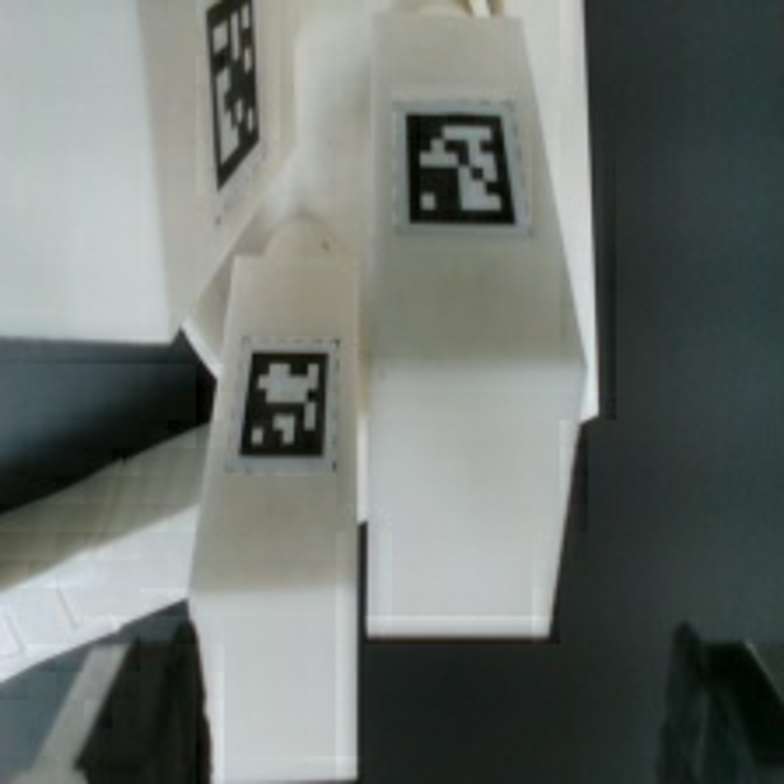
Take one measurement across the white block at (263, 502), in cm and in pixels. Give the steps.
Physical size ≈ 3.3 cm
Opposite edges: (204, 502), (355, 502)
Size in pixels = 355 - 204 = 151 px
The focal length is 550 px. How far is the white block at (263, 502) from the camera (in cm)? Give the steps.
Depth = focal length * physical size / size in pixels = 550 * 3.3 / 151 = 12.0 cm
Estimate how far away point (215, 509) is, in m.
0.121
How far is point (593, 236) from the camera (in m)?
0.194
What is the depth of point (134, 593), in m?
0.194
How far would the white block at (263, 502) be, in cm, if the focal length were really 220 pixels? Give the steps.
Depth = focal length * physical size / size in pixels = 220 * 3.3 / 151 = 4.8 cm
